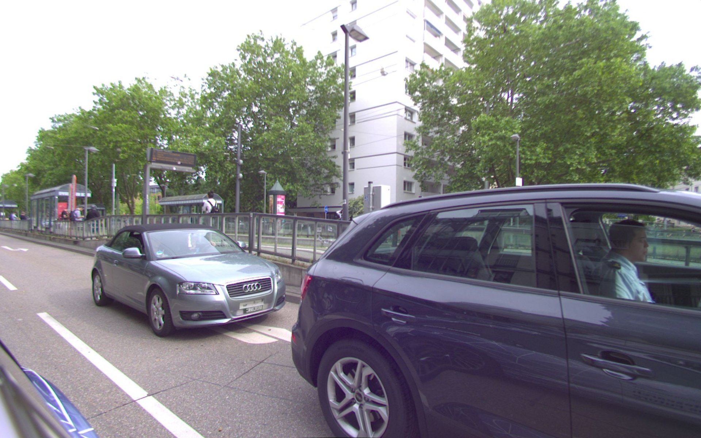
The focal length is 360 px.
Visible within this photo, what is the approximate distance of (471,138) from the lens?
107 ft

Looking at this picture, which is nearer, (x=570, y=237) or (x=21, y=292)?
(x=570, y=237)

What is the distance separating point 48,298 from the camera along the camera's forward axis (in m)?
6.97

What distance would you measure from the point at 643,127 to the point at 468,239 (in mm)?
34104

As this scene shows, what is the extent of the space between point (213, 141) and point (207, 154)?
62.6 inches

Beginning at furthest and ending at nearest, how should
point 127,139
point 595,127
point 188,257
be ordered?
point 127,139, point 595,127, point 188,257

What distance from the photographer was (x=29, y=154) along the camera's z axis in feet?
229

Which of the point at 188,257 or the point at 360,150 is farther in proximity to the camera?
the point at 360,150

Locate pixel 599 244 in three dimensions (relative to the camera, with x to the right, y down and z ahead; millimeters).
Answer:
(1782, 182, 2550)

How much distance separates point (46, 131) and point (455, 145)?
2129 inches

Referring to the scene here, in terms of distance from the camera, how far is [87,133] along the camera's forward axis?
44.7 meters

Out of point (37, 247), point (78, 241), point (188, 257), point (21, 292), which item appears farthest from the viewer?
point (37, 247)

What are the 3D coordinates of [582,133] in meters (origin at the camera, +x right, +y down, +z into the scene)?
(16.73, -5.82, 25.70)

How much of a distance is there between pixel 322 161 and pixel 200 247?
1486 inches

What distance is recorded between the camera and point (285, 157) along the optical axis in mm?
36733

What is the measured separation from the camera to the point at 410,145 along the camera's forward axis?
35.2 m

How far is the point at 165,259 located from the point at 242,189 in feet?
127

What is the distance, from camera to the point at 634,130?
98.7ft

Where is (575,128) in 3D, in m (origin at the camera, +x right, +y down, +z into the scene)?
(16.22, -6.12, 25.63)

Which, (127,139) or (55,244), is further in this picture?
(127,139)

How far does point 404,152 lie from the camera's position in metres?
41.7

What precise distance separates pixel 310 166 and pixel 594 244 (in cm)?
3918

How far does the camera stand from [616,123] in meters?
26.8
